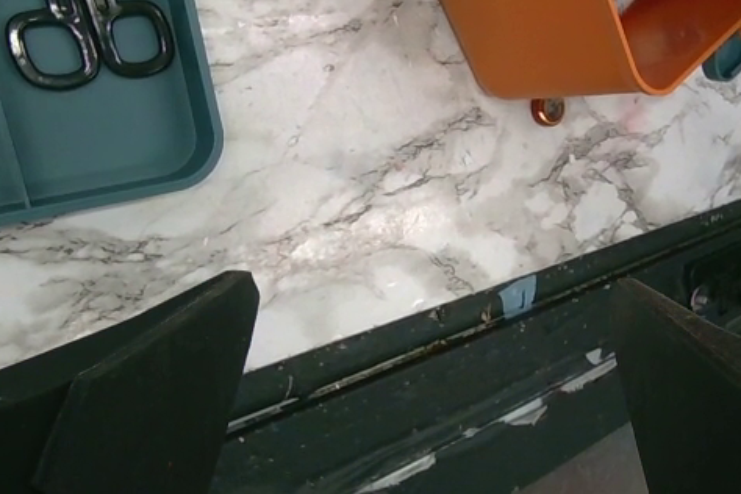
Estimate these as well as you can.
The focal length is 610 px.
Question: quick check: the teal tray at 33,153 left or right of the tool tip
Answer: left

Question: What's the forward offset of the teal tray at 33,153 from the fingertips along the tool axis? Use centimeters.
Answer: ~10.1 cm

